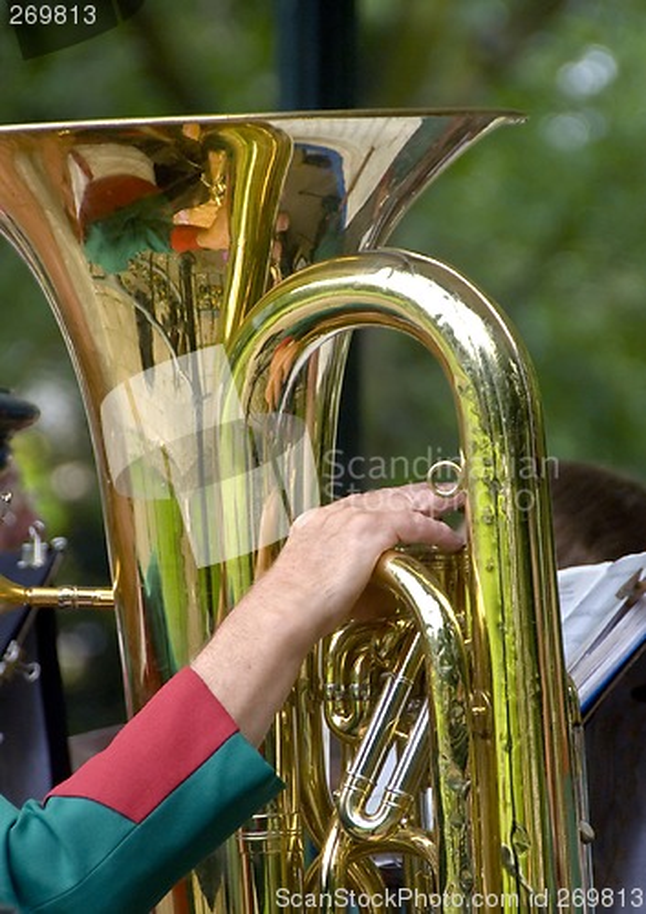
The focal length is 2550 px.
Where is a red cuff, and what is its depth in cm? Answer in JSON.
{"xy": [154, 750], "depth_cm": 199.0}
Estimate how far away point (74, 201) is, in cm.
217.0
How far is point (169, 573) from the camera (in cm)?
219.7
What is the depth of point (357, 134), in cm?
214.9
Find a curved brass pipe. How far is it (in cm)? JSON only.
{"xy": [495, 536], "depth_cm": 200.7}
